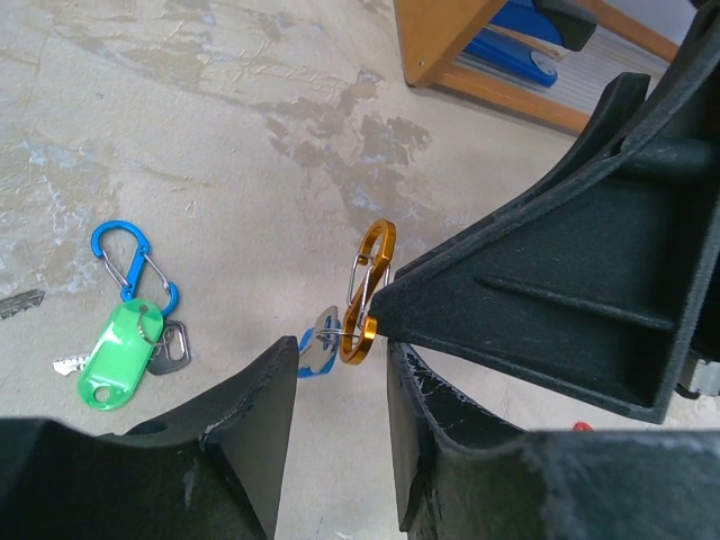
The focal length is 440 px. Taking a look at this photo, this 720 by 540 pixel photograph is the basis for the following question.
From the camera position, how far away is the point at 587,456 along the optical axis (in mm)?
32

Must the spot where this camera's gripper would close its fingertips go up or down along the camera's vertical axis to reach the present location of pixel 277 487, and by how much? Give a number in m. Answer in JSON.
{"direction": "down", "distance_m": 0.030}

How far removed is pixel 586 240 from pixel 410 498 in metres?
0.078

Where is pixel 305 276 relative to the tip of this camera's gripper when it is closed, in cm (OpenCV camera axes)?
(-2.6, -2.4, 9.9)

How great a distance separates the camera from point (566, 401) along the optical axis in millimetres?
317

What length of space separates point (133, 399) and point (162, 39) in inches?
7.79

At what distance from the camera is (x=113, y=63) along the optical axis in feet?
0.754

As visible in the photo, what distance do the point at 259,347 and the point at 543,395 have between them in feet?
0.671

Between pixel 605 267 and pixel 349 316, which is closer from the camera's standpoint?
pixel 605 267

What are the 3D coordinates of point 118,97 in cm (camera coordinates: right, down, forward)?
(-12.9, -9.2, 22.6)

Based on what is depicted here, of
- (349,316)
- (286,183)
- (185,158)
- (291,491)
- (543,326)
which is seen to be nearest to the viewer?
(543,326)

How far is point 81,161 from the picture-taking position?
0.208 m

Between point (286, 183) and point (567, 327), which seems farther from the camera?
point (286, 183)

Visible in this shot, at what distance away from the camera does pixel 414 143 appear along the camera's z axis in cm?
31.9

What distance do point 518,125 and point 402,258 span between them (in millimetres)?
195

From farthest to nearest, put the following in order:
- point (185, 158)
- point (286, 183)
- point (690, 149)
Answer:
point (286, 183) → point (185, 158) → point (690, 149)

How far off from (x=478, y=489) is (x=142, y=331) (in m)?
0.180

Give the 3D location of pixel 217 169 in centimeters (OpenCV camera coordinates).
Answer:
(-8.2, -5.8, 24.0)

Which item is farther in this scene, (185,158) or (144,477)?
(185,158)

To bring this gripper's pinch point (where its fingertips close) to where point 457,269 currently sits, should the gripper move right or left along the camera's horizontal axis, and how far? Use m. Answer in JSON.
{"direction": "right", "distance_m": 0.034}

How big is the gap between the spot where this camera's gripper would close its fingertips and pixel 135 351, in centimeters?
10.1

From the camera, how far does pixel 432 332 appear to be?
0.425 ft

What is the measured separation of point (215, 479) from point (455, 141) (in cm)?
32.0

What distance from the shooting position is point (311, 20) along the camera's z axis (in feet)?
1.005

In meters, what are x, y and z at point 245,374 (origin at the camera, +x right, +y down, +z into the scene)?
(-0.029, 0.024, 0.106)

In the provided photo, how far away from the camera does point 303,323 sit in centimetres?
23.8

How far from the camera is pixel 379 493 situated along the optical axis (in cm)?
23.1
